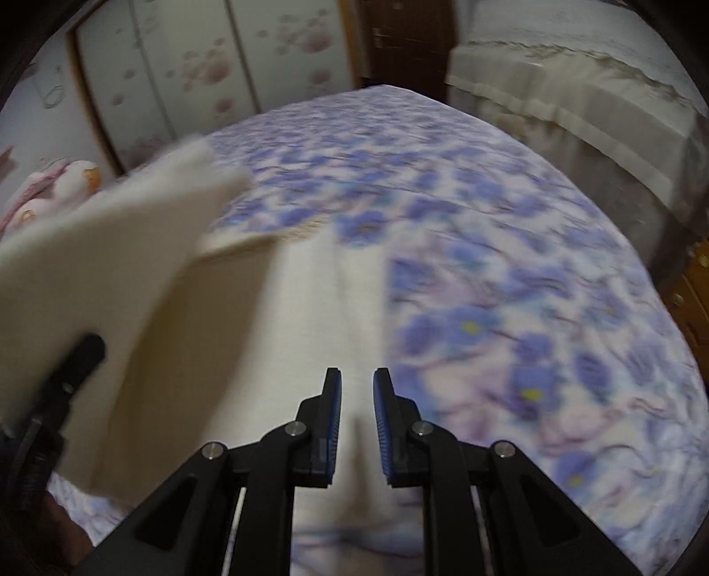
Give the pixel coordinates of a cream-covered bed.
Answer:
(575,98)

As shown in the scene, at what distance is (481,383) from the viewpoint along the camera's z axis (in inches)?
6.93

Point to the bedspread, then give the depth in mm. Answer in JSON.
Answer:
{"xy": [508, 311], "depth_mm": 202}

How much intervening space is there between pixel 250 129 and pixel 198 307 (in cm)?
95.4

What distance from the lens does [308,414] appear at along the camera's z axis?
8.6cm

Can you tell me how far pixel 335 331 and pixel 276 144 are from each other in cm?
60.7

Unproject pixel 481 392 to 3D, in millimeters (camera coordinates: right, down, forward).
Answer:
(89, 62, 173)

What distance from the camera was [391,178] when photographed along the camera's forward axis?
368 mm

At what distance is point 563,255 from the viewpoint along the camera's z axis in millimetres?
225

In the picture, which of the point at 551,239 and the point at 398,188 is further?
the point at 398,188

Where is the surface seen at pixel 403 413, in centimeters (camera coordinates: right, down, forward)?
(1.5, 3.5, 8.3)

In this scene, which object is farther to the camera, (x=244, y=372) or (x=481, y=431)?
(x=244, y=372)

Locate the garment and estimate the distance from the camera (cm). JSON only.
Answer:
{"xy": [310, 311], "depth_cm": 22.7}

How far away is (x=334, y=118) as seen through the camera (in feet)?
2.175

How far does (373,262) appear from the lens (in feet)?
0.861

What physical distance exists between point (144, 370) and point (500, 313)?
345mm

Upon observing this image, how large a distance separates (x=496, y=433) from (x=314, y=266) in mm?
216

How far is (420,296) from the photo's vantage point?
228 millimetres

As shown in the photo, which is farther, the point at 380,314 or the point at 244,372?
the point at 380,314

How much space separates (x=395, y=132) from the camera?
1.575ft
